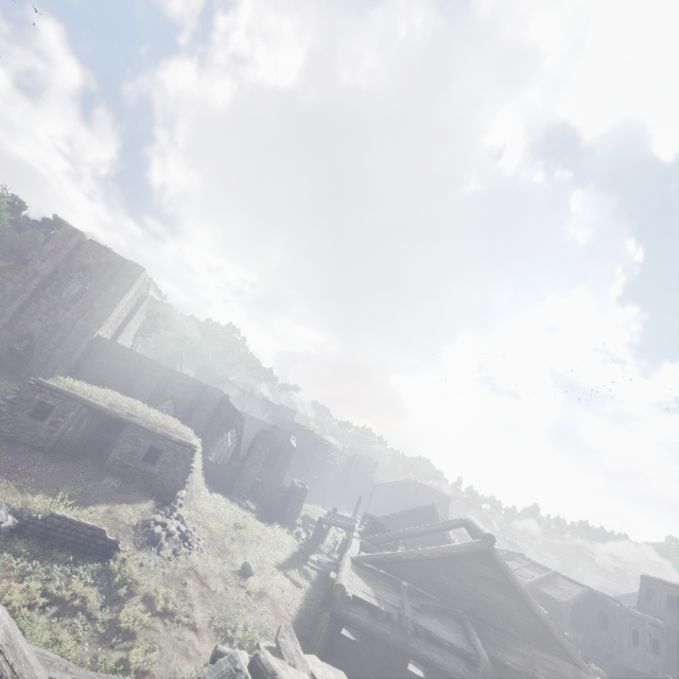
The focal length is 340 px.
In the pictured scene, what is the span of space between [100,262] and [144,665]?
2555 centimetres

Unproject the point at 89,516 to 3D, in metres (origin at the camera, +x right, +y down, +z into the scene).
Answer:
(-9.83, 6.95, 13.35)

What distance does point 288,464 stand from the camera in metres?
35.4

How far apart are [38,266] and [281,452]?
87.5 ft

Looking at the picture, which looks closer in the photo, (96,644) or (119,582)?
(96,644)

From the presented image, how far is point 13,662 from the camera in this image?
2.27m

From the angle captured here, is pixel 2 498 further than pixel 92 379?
No

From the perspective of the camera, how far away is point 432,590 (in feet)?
40.5

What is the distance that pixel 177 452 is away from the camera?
719 inches

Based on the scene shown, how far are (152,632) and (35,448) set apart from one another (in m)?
11.0

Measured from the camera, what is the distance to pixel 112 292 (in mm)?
25391

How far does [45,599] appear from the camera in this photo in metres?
9.31

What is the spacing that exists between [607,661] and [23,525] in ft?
119

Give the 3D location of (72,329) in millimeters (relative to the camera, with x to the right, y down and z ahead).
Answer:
(-19059, -720, 24250)

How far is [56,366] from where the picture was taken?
23.3m

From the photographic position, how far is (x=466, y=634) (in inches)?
430

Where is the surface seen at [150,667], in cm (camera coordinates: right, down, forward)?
(-499, 865, 895)

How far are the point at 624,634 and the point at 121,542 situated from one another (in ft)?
102

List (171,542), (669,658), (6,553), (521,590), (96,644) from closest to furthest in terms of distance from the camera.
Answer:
(96,644) < (6,553) < (521,590) < (171,542) < (669,658)

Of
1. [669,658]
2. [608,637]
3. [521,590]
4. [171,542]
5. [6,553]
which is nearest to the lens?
[6,553]

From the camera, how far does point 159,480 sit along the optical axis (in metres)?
17.6

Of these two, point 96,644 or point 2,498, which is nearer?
point 96,644

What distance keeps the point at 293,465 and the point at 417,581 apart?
128ft
